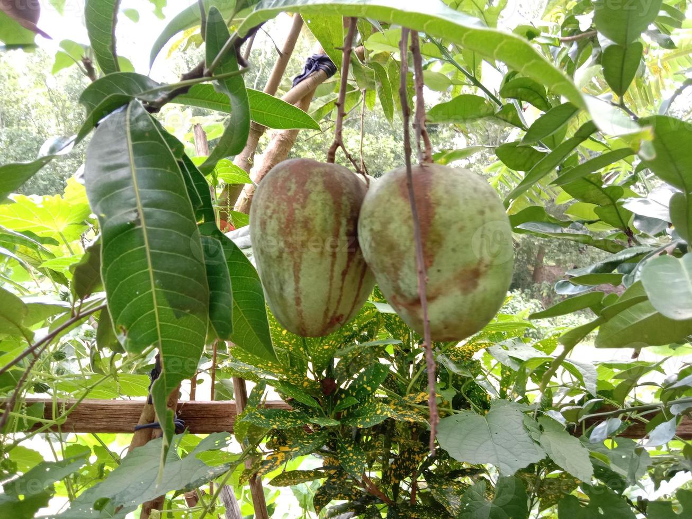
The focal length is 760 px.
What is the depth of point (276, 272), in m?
0.520
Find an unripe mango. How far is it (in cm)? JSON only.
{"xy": [311, 245], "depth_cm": 50.9}
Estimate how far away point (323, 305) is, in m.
0.523
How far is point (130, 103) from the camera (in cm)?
47.8
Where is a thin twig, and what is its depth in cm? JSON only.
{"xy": [419, 243], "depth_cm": 43.2}
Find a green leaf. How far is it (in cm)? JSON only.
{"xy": [148, 248], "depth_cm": 44.5}
